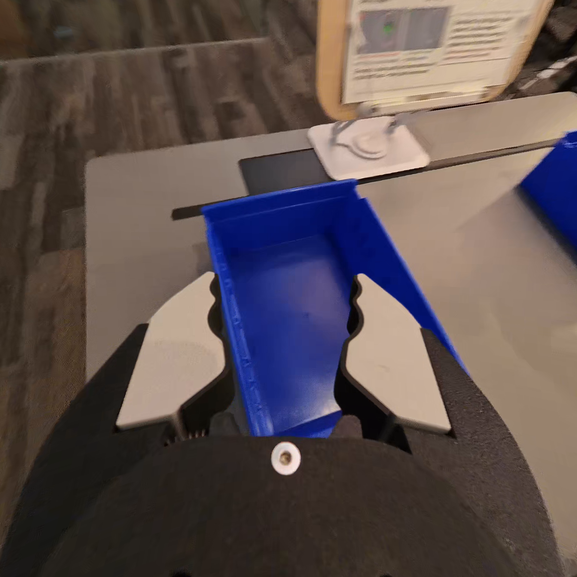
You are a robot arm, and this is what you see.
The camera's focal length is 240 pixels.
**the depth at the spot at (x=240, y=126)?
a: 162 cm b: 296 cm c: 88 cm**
a

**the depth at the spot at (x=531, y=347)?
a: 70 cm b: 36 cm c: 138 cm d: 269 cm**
b

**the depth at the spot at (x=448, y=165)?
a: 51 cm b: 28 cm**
a

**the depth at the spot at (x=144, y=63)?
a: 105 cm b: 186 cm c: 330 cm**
b

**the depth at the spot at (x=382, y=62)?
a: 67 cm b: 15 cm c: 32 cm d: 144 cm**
c

